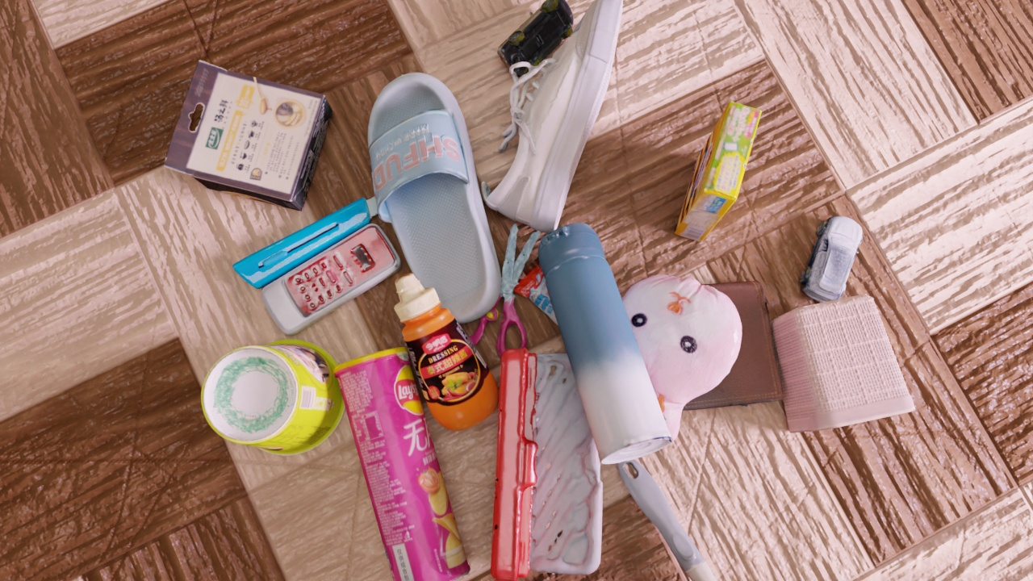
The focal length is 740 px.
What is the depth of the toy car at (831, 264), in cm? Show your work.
Opposite edges: (845, 216), (817, 301)
Physical size: about 9.0 cm
Size in the image = sqrt((845 - 817)^2 + (301 - 216)^2) = 89 px
Distance = focal length * physical size / size in the image = 740 * 9.0 / 89 = 74.8 cm
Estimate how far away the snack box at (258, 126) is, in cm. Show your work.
Opposite edges: (179, 116), (318, 157)
Physical size: about 14.3 cm
Size in the image = sqrt((318 - 179)^2 + (157 - 116)^2) = 145 px
Distance = focal length * physical size / size in the image = 740 * 14.3 / 145 = 73.0 cm
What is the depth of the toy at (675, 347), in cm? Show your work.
Opposite edges: (624, 293), (675, 439)
Physical size: about 14.4 cm
Size in the image = sqrt((675 - 624)^2 + (439 - 293)^2) = 155 px
Distance = focal length * physical size / size in the image = 740 * 14.4 / 155 = 68.7 cm
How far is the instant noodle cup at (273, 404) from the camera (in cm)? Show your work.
Opposite edges: (200, 401), (343, 401)
Physical size: about 12.6 cm
Size in the image = 343 - 200 = 143 px
Distance = focal length * physical size / size in the image = 740 * 12.6 / 143 = 65.2 cm
